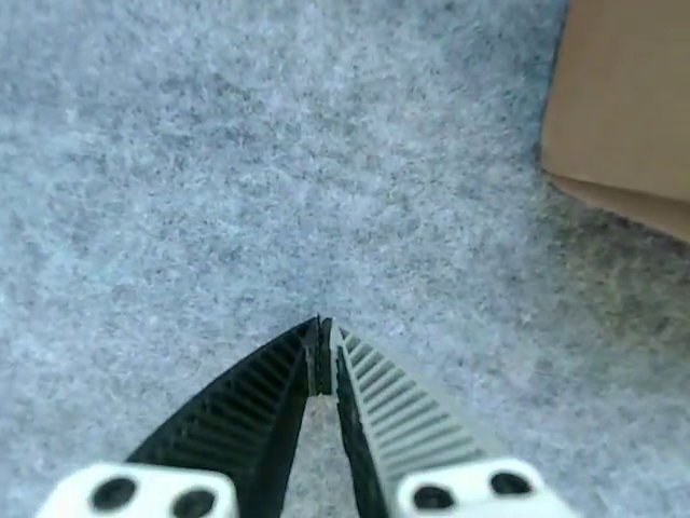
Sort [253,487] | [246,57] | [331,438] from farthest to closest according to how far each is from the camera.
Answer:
[331,438], [246,57], [253,487]

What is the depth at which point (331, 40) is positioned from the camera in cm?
10.4

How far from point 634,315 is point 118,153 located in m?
0.127

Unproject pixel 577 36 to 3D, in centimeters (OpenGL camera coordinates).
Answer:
(4.5, 4.3, -9.4)

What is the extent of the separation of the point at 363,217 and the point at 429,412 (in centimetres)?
4.6

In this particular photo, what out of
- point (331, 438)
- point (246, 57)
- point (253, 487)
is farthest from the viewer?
point (331, 438)

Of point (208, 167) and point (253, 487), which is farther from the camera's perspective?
point (208, 167)

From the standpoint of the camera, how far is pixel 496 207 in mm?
113

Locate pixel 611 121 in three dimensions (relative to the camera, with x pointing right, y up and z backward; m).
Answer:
(0.043, 0.022, -0.079)

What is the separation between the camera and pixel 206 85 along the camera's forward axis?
10.6cm

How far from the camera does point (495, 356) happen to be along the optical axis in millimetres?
122

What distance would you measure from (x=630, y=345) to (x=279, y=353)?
0.086 m

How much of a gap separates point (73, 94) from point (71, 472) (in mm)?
98

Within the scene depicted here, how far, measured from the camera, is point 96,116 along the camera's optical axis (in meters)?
0.109

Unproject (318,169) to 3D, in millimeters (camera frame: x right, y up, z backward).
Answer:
(-6, 20, -111)

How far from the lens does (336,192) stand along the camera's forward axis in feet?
0.369

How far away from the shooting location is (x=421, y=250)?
0.378 feet

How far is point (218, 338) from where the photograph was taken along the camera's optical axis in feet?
0.397

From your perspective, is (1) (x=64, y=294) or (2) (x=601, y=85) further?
(1) (x=64, y=294)

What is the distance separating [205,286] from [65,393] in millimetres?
48

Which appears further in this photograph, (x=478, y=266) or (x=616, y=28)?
(x=478, y=266)

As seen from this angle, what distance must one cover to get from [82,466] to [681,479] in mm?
162

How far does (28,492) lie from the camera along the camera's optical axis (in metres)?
0.135
